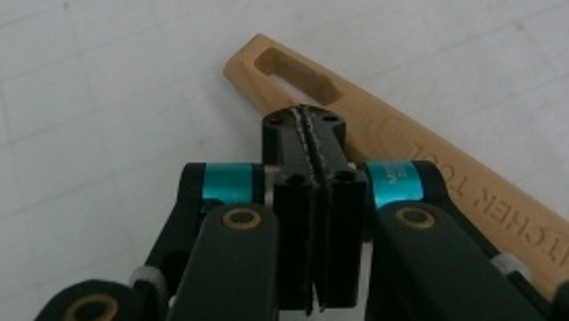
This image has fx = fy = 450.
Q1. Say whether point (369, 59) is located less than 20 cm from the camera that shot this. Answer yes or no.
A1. Yes

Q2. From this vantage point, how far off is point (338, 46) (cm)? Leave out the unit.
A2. 12.6

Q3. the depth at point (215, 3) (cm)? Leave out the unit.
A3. 13.1

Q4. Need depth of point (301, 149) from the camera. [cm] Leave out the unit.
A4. 8.7

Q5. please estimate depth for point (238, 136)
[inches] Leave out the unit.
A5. 4.6

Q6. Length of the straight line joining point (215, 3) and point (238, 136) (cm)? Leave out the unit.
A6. 4.4

